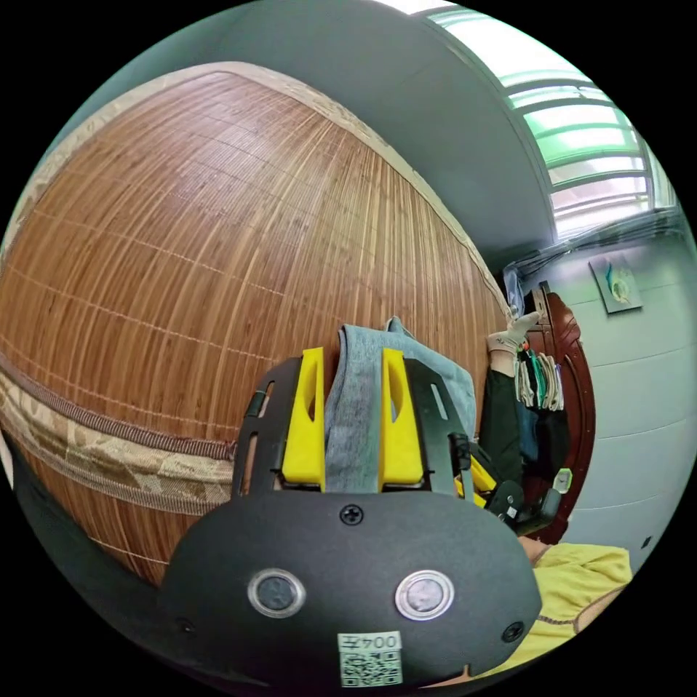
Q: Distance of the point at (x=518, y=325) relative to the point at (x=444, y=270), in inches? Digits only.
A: 15.4
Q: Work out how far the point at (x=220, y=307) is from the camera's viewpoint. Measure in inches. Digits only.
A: 6.1
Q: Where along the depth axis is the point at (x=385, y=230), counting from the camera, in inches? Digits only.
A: 12.9
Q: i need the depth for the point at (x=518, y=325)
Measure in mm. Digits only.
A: 580
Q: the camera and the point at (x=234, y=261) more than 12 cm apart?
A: Yes.
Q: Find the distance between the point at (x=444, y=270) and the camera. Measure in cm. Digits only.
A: 47.0
